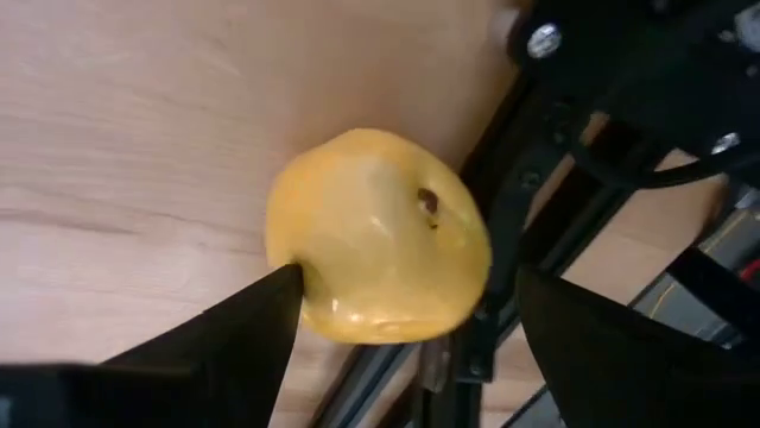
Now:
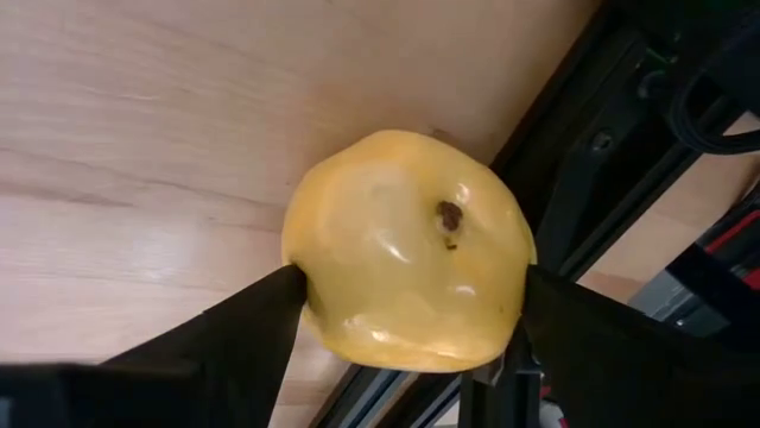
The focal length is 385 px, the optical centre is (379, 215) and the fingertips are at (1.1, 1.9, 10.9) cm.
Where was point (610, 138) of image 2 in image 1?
[537, 175]
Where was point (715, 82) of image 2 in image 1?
[629, 125]
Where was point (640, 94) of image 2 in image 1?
[557, 139]
